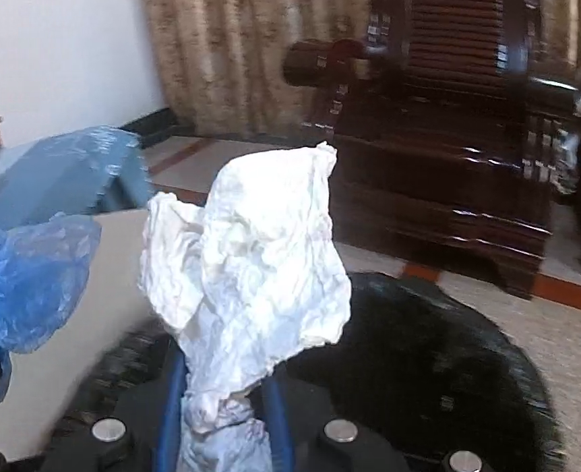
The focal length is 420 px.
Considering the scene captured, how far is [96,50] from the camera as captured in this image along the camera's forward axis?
2.058 metres

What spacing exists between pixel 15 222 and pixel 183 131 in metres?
2.067

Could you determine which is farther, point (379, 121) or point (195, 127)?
point (195, 127)

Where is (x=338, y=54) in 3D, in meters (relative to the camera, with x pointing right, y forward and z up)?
(0.153, 1.124, 0.525)

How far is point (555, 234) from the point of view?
49.45 inches

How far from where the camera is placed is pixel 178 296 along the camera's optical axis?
106mm

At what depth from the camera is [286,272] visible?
0.111 meters

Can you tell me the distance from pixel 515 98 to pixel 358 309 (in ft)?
4.342

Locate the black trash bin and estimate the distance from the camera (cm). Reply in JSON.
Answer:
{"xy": [460, 351], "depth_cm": 28.1}

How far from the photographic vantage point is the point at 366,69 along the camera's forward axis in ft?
4.679

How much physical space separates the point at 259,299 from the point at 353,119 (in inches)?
48.61

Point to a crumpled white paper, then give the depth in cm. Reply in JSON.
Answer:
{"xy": [257, 284], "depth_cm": 10.5}

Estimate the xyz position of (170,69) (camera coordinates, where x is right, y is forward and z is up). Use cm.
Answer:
(-72.7, 238.4, 106.0)

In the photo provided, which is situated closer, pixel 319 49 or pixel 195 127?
pixel 319 49

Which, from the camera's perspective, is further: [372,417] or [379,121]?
[379,121]

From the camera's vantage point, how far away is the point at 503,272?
103.0 centimetres

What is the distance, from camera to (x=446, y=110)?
137.1 cm

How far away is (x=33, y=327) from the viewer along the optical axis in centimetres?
15.1

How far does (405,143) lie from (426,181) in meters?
0.116
